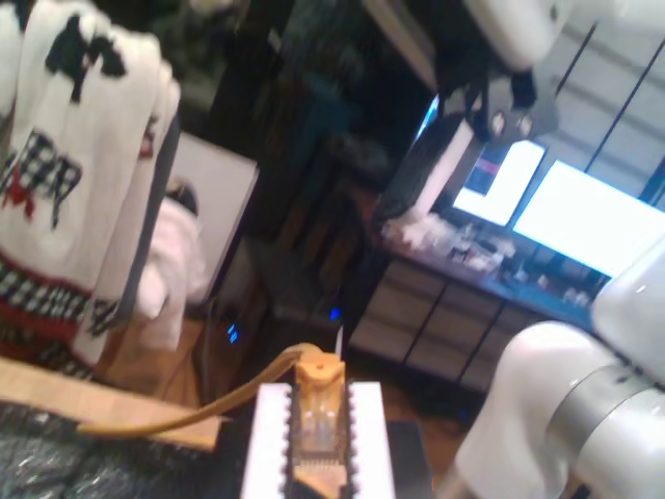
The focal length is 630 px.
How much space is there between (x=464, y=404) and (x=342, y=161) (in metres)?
1.165

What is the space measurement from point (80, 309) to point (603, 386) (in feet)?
3.265

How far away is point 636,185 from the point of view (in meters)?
2.531

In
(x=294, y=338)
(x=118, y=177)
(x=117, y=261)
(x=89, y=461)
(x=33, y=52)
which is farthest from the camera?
(x=294, y=338)

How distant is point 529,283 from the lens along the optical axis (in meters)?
2.093

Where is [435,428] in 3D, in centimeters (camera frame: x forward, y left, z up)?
(257.7, -41.4, -70.6)

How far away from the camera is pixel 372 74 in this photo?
2.349m

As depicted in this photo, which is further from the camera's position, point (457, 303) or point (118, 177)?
point (457, 303)

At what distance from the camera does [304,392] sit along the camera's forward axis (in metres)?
0.130

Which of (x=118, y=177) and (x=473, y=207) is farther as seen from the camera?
(x=473, y=207)

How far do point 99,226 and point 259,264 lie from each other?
0.933 m

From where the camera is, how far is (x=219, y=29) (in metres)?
2.187

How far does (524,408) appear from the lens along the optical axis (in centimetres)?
53.9

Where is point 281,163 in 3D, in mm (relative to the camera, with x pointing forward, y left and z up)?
(2367, 197, 338)

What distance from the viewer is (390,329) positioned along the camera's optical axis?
233.6 cm

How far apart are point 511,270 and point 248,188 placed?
913 mm

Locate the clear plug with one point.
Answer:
[317,412]

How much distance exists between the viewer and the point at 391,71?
235.7 centimetres
